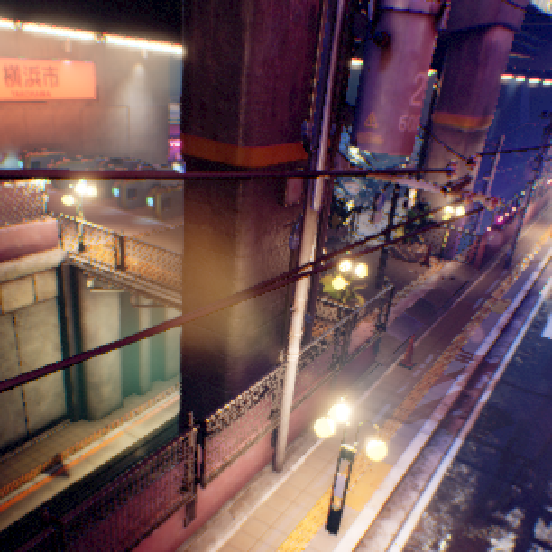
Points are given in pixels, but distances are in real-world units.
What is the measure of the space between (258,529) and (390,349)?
7.31 m

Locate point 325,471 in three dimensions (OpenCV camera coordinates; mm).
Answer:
(910, 3575, 9959)

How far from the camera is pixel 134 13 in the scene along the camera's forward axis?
1136 cm

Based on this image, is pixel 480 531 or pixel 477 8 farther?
pixel 477 8

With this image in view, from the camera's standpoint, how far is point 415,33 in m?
6.81

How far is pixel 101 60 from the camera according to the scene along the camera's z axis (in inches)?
1134

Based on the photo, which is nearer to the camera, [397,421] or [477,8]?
[397,421]

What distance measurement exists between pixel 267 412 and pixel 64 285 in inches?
466

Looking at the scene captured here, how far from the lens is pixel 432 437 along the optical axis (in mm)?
11614

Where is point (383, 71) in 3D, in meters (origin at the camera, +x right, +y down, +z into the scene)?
(1.24, -2.24, 6.97)

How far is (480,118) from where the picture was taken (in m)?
21.9

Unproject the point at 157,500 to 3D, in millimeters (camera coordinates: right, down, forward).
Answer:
(-1604, 3095, 7531)

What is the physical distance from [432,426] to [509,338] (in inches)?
256

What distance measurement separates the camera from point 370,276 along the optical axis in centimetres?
1952

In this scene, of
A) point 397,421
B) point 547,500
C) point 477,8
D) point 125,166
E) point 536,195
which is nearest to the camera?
point 547,500

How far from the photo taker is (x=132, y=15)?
37.4 feet

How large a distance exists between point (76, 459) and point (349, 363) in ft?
37.7

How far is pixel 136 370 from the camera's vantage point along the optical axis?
72.8ft

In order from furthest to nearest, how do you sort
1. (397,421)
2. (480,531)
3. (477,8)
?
(477,8), (397,421), (480,531)

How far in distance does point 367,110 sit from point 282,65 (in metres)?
3.15

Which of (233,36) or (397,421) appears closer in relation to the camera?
(233,36)

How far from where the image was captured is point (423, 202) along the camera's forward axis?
22.8 meters

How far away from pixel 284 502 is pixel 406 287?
1112 centimetres
